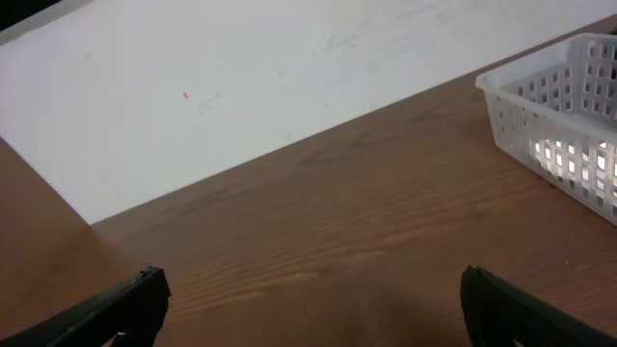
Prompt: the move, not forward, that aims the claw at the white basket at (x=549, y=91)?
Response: 27.4 cm right, 0.1 cm up.

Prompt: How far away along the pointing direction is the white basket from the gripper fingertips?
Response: 29.1 cm.

